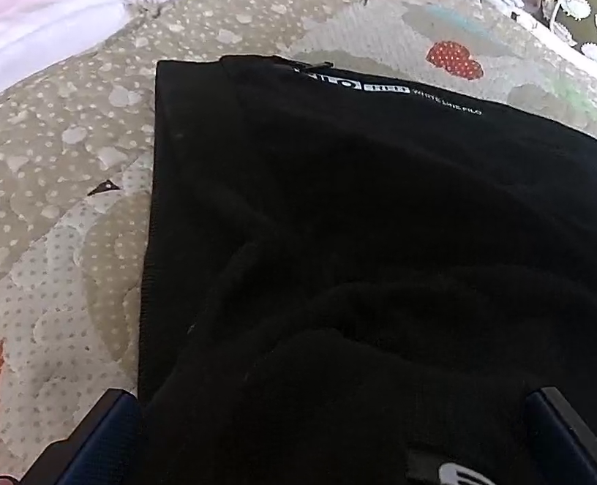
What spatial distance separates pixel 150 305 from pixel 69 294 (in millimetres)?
34

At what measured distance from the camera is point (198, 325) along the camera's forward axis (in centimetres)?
14.5

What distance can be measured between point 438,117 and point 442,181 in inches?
3.73

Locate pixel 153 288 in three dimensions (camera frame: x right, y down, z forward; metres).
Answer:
(-0.053, 0.016, 0.157)

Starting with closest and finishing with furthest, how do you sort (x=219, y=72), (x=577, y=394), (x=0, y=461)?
(x=0, y=461)
(x=577, y=394)
(x=219, y=72)

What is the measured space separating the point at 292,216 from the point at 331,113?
7.3 cm

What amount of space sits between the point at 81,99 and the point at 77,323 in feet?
0.43

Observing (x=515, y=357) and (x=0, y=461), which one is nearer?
(x=0, y=461)

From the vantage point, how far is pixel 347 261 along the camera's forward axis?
0.17 m

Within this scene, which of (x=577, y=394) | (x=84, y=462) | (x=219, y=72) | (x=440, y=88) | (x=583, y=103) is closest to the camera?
(x=84, y=462)

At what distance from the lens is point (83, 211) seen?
0.18 meters

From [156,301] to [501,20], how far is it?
49.0cm

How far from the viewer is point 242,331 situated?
147 mm

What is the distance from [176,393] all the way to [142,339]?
0.03 meters

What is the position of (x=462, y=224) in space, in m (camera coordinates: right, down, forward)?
(0.070, -0.008, 0.186)

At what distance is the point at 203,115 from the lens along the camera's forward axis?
0.21 meters

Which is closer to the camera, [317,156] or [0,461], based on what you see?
[0,461]

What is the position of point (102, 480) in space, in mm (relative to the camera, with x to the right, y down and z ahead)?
(-45, 53, 85)

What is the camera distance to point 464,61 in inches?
12.86

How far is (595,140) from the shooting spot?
30.6 centimetres

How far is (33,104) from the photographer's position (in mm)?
208

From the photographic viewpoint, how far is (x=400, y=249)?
17.9 centimetres

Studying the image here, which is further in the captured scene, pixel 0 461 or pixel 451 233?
pixel 451 233
